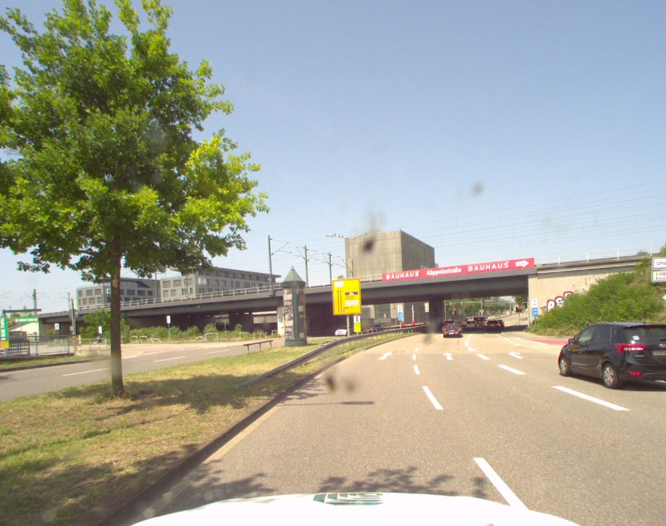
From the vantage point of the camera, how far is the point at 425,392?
9.50m

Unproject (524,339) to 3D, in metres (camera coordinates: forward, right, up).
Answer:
(34.93, 15.92, -6.27)

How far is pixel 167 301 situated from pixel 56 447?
79513mm

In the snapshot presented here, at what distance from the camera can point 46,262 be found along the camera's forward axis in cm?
868

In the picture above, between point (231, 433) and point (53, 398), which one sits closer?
point (231, 433)

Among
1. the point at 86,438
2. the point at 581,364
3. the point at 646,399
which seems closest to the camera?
the point at 86,438

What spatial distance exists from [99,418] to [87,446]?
2.23 metres

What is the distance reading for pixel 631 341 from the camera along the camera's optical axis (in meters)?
9.30

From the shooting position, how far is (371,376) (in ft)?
42.5

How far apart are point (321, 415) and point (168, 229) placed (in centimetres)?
390

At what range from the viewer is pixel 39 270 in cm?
833

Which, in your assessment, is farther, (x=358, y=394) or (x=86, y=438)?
(x=358, y=394)

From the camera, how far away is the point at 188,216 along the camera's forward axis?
25.5 feet

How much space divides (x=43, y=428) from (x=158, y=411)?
1.66 m

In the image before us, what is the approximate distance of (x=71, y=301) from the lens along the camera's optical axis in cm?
2172

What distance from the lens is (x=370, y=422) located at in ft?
21.6

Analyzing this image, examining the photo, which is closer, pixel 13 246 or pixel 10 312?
pixel 13 246

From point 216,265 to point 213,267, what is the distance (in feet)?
0.31

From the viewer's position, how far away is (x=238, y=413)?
6.79 metres

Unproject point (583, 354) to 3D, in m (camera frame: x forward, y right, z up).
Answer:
(11.36, 6.84, -2.45)

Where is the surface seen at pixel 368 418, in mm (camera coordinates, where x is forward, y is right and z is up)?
(6928, 604, -2569)

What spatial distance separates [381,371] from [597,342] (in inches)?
253

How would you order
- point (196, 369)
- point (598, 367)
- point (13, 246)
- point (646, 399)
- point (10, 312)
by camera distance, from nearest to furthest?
point (646, 399) < point (13, 246) < point (598, 367) < point (196, 369) < point (10, 312)
